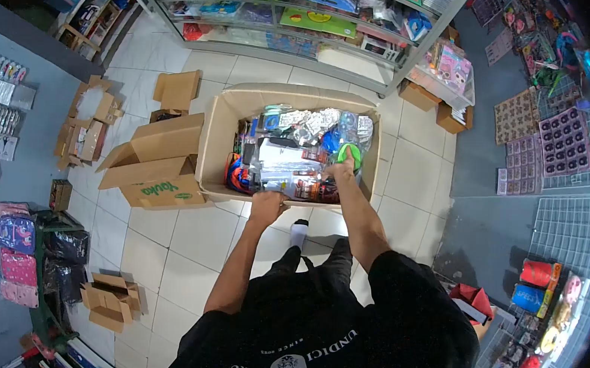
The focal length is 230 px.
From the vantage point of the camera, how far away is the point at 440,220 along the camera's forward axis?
54.90 inches

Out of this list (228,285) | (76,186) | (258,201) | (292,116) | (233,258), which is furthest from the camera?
(76,186)

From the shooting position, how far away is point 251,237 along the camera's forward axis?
0.490 metres

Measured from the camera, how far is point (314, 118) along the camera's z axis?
69.0 cm

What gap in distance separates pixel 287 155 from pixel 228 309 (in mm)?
502

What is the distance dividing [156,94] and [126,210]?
0.886 m

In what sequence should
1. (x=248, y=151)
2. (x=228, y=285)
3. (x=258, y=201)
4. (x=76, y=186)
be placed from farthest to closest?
(x=76, y=186) > (x=248, y=151) > (x=258, y=201) > (x=228, y=285)

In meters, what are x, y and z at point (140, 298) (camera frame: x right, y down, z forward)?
(-1.095, 0.847, 1.248)

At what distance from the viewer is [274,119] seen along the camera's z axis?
28.46 inches

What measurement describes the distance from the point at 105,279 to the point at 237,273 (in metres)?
1.641

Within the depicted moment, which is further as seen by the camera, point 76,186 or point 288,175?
point 76,186

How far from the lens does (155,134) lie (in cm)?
102.3

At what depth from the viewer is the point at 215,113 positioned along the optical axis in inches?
23.90

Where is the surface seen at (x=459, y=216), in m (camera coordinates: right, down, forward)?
(1.110, 0.212, 1.253)

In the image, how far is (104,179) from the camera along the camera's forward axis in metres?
0.791

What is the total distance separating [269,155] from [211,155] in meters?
0.193

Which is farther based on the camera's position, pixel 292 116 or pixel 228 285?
pixel 292 116

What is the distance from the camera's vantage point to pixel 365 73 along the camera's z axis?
1.247m

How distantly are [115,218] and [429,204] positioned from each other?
7.333 ft

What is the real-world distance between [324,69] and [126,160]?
1226mm

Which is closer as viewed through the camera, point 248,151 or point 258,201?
point 258,201

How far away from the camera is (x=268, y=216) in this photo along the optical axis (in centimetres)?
53.7

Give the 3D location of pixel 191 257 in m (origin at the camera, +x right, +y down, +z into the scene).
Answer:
(-0.668, 0.484, 1.350)
